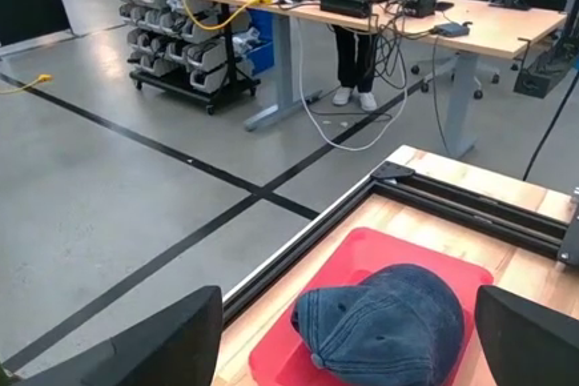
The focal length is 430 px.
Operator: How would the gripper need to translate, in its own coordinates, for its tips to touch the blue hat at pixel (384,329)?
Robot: right 5.8 cm, down 18.0 cm, forward 27.1 cm
